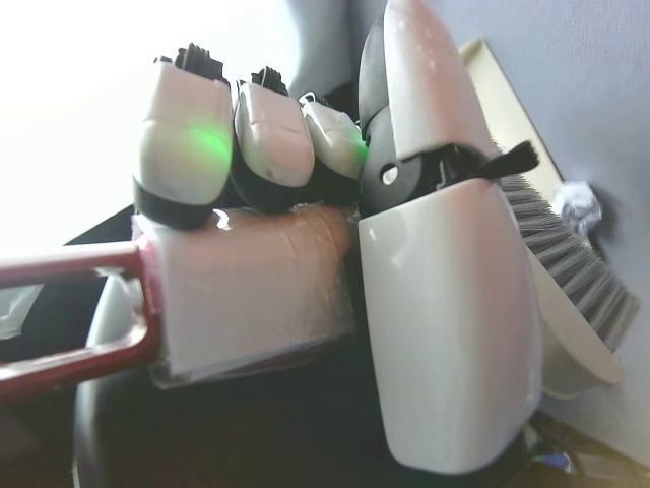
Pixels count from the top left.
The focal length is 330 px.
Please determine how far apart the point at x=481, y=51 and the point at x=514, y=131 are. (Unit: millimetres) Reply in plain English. The point at x=481, y=51 and the point at x=514, y=131 are 61 mm apart.
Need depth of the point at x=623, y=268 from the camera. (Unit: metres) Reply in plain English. In this image, the depth of the point at x=623, y=268 is roughly 0.212 m.
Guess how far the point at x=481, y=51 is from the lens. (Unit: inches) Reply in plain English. The camera is separated from the point at x=481, y=51 by 8.7 in.
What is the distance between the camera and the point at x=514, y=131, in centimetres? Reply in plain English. Along the camera's viewing axis, the point at x=514, y=131 is 23.3 cm out.
